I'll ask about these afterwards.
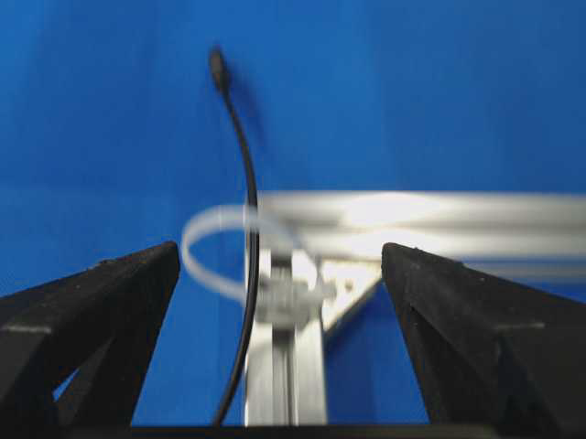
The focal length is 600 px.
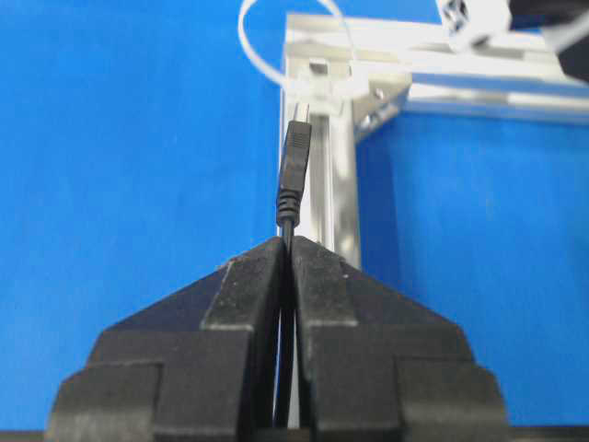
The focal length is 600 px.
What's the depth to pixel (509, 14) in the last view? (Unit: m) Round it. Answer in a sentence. It's roughly 0.15 m from the lens.
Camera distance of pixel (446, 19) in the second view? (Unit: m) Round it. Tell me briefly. 0.16 m or so.
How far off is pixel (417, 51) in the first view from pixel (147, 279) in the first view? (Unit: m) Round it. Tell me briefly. Around 0.27 m.
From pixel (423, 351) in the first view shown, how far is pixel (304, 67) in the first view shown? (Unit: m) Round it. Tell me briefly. Somewhere around 0.24 m.
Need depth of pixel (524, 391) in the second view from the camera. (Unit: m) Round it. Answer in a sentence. It's about 0.23 m away.
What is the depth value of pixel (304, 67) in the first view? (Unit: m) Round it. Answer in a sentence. It's about 0.34 m away.
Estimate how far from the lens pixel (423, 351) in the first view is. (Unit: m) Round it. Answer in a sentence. I'd say 0.13 m.
